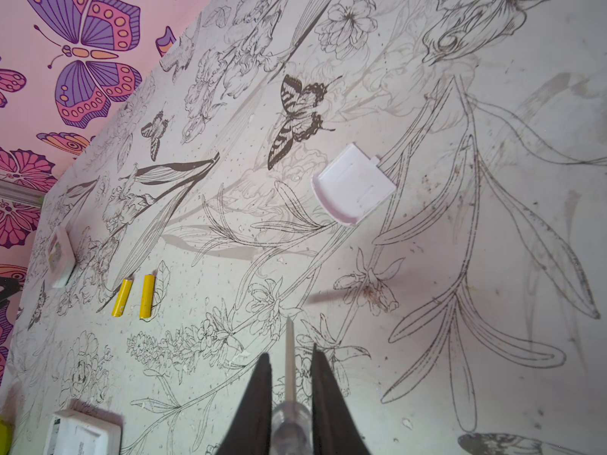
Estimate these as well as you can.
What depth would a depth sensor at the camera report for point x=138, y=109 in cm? 43.4
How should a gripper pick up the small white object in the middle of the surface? Gently, by its opposite edges.
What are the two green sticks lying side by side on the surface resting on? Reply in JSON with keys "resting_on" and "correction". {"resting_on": "a pale surface printed with flowers and butterflies", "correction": "the two sticks are yellow, not green"}
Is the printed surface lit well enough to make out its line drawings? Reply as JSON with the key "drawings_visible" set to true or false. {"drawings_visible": true}
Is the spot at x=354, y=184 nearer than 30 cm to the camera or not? yes
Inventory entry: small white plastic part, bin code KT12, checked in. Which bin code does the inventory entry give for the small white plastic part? The bin code given is KT12.
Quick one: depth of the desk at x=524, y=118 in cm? 14.0
